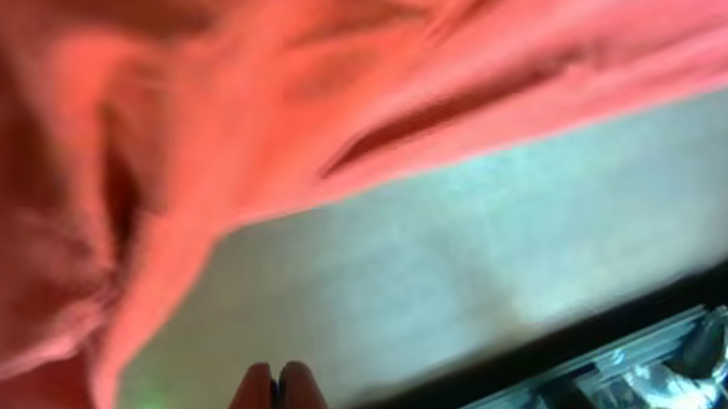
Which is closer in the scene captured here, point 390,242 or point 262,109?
point 262,109

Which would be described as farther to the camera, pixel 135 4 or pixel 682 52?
pixel 682 52

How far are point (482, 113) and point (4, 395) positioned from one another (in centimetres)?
15.5

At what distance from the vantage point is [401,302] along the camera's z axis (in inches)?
10.80

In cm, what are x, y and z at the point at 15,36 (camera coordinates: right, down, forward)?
(-5.1, -2.5, 7.9)

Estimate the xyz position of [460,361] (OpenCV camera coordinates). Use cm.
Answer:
(5.4, 9.1, 35.0)

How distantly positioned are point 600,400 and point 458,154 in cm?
25.8

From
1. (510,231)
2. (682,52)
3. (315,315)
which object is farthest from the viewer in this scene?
(510,231)

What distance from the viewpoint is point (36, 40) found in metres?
0.079

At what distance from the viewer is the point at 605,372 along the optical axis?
15.45 inches

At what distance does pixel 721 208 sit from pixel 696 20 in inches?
7.13

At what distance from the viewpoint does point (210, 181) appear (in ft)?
0.351

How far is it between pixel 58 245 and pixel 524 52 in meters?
0.143

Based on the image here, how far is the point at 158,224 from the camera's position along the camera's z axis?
10.3cm

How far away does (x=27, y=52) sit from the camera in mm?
79

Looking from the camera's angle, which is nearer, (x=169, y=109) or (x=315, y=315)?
(x=169, y=109)

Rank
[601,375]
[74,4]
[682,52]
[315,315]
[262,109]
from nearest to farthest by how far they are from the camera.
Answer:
[74,4] < [262,109] < [682,52] < [315,315] < [601,375]

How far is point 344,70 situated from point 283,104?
1.5cm

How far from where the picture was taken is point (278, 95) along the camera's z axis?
12.1cm

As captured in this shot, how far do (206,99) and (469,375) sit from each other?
30.6cm

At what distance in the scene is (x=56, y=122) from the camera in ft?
0.283

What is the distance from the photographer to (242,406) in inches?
2.96

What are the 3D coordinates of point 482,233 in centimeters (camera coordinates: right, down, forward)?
(5.0, 1.2, 26.3)
